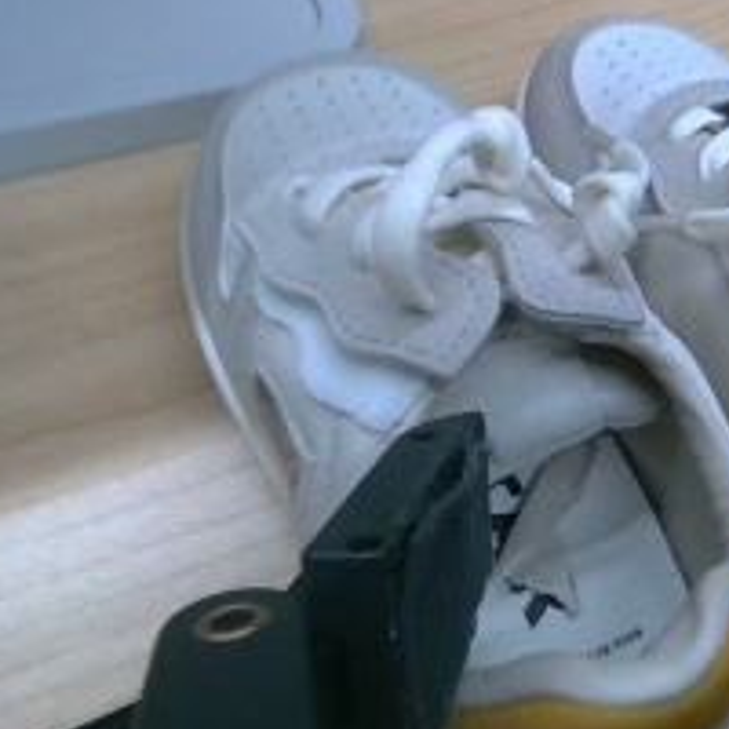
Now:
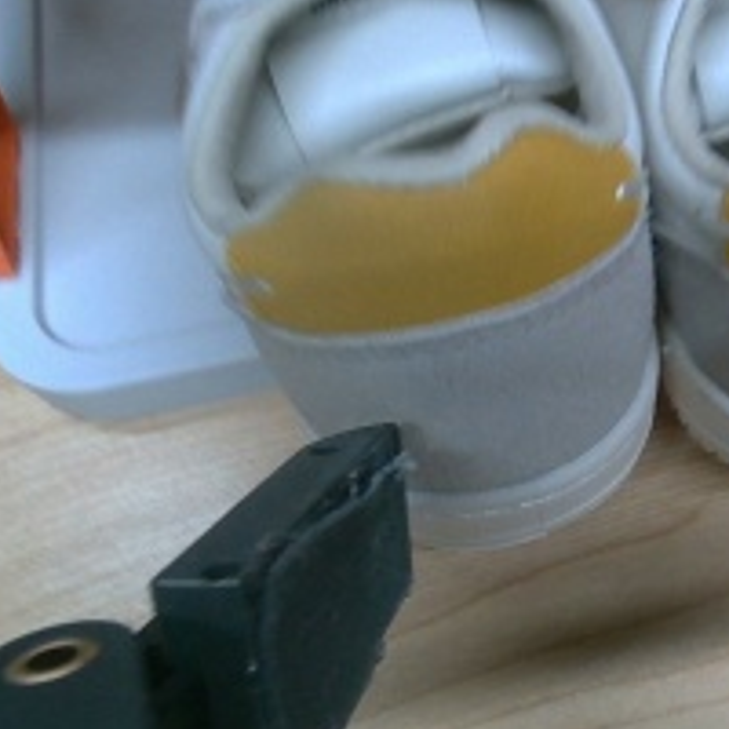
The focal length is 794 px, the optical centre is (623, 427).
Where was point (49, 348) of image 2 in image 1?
out of view
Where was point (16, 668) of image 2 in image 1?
on the gripper
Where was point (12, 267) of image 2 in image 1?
out of view
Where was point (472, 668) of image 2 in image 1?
out of view
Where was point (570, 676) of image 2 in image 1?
out of view
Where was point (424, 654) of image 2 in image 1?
out of view
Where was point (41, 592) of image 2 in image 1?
out of view
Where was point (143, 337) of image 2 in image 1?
out of view
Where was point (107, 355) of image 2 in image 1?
out of view
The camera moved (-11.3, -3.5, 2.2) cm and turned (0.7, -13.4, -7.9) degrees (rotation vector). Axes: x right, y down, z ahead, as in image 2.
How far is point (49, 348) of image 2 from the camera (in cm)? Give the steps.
Same point in image 1: out of view, so can't triangulate
Depth by eye ≈ 15.1 cm
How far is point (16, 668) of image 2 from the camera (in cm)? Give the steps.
Same point in image 1: it moves with the camera, so can't triangulate
Depth by eye ≈ 5.9 cm
